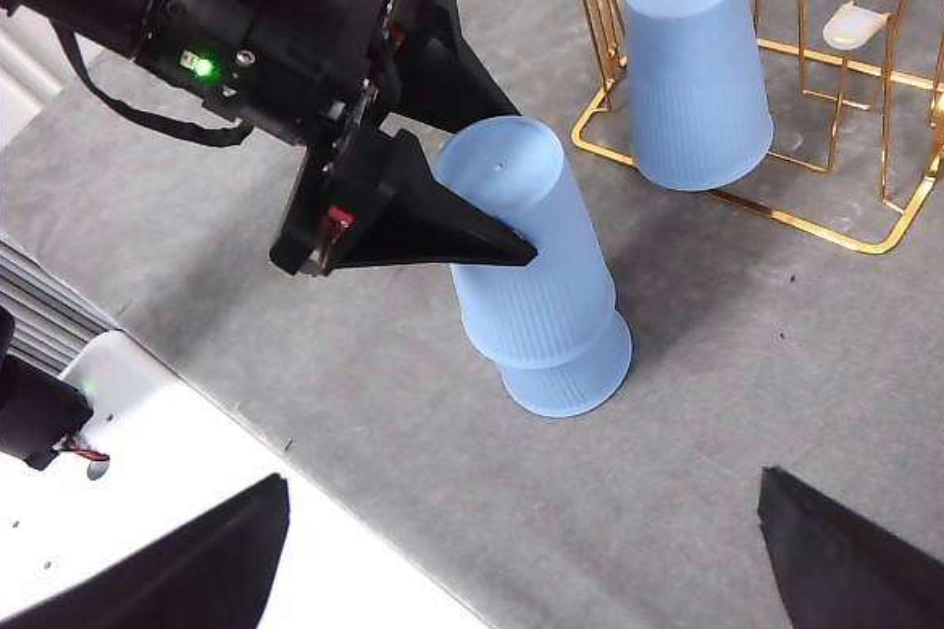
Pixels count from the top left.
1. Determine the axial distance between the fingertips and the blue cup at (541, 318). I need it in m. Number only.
0.214
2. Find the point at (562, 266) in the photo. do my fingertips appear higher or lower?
lower
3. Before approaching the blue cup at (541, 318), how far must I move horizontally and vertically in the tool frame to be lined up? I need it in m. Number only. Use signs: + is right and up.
0.007, -0.051
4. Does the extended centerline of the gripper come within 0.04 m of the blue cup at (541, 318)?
no
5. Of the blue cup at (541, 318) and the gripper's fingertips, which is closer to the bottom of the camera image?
the gripper's fingertips
